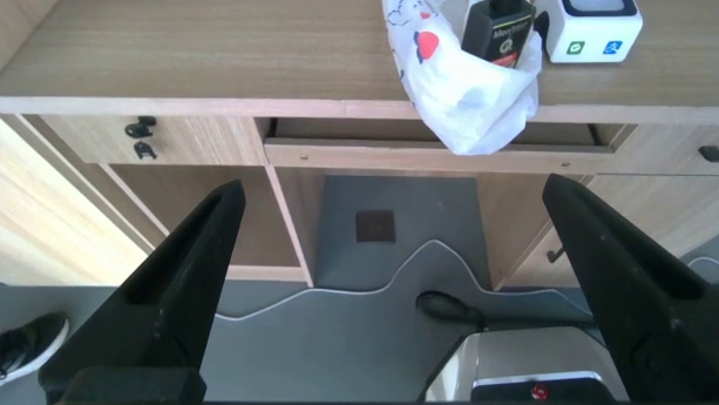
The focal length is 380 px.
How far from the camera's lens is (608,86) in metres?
0.474

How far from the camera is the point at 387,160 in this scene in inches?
22.53

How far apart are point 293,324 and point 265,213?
30.4 centimetres

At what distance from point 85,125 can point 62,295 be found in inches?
32.25

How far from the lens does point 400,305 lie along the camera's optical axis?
1025mm

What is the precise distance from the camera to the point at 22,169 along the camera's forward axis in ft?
1.937

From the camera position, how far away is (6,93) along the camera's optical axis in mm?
469

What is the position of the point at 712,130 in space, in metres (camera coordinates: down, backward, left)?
(-0.093, -0.505, -0.455)

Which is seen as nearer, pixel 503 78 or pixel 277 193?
pixel 503 78

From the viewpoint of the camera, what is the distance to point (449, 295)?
1.031m

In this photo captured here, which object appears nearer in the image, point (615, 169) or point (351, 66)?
point (351, 66)

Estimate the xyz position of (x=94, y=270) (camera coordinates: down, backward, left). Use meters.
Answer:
(0.163, -0.915, 0.634)

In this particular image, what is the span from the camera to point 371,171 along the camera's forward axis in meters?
1.256

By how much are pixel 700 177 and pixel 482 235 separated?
584 mm

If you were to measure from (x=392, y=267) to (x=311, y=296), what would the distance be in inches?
9.30

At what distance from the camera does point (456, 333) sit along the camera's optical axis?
3.233 feet
